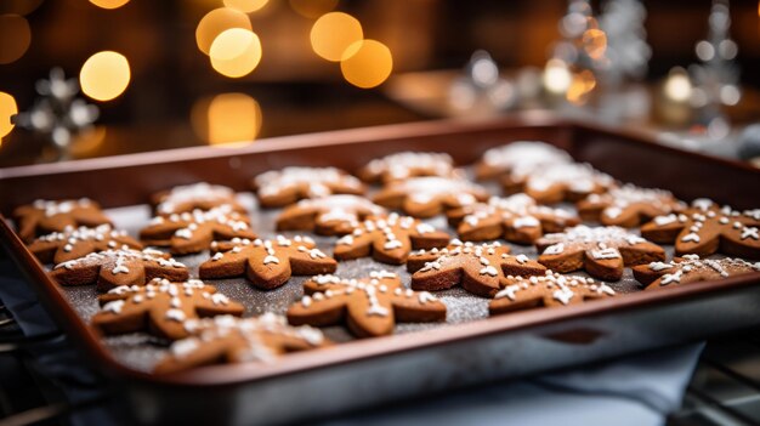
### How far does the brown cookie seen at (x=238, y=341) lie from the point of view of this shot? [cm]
56.0 centimeters

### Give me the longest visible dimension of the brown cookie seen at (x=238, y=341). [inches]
3.0 inches

